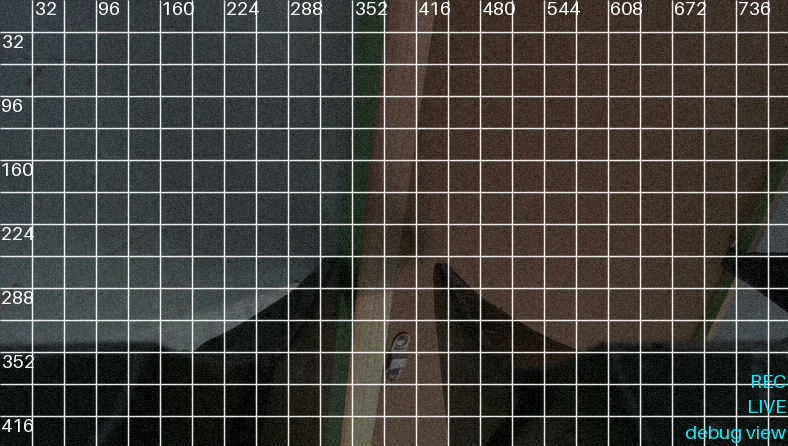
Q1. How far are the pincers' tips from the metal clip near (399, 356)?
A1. That's about 2.0 inches.

